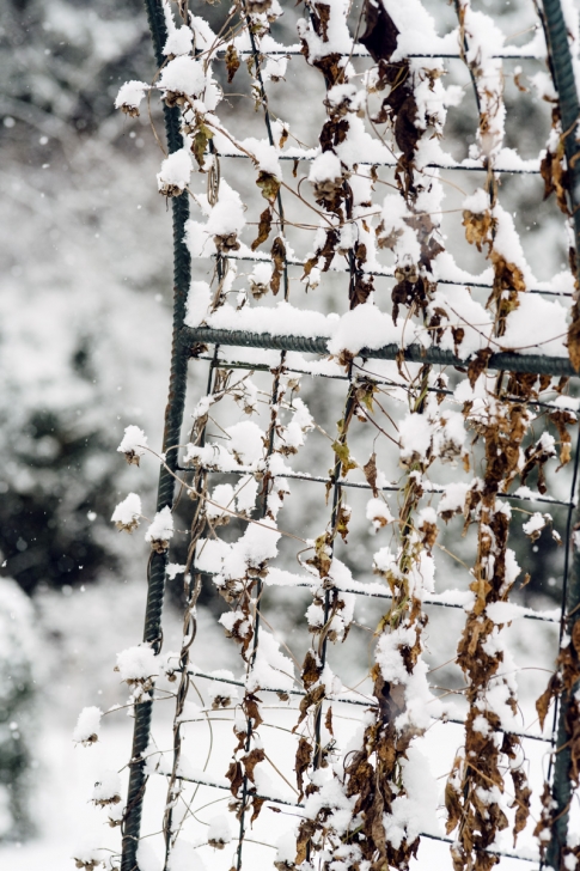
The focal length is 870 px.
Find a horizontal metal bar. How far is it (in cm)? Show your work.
Position in the image: (389, 486)
Opposite edges: (177, 468), (572, 504)
Span in pixels = sqrt((572 - 177)^2 + (504 - 468)^2) = 397 px
True span ≈ 48.0 cm
Distance from the camera = focal length * true span / span in pixels = 870 * 48.0 / 397 = 105.2 cm
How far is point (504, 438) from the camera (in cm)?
96.2
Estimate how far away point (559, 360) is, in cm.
93.9
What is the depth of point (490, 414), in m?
0.969
